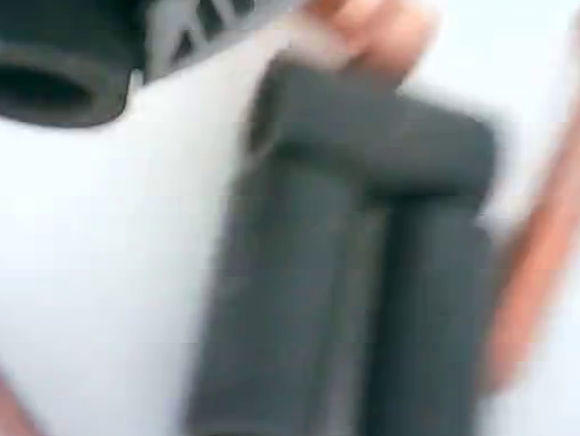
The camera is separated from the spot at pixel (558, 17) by 14.6 centimeters.
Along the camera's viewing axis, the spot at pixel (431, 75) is 15.5 centimeters out.
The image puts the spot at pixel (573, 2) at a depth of 14.4 centimeters.
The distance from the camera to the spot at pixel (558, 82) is 15.1 centimeters.
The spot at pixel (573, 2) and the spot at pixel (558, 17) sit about 0.5 centimeters from each other.
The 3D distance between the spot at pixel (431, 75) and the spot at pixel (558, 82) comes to 3.5 centimeters.
